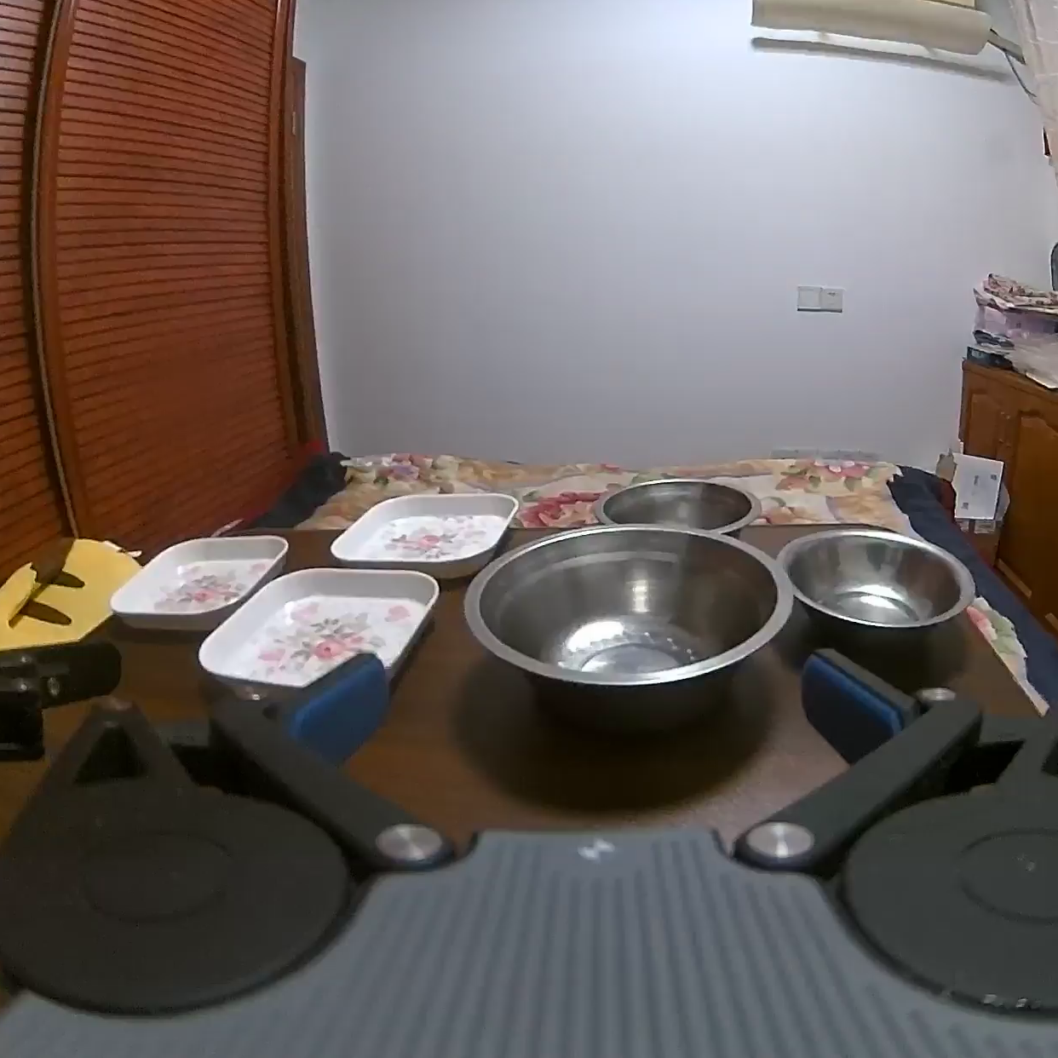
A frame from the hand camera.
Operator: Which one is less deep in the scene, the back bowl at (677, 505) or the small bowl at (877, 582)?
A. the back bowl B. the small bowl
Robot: B. the small bowl
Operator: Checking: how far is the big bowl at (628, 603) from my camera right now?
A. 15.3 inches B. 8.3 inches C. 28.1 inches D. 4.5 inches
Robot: A. 15.3 inches
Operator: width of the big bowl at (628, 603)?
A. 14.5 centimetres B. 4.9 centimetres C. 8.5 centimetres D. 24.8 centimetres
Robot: A. 14.5 centimetres
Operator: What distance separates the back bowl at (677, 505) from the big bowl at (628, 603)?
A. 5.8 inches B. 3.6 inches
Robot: A. 5.8 inches
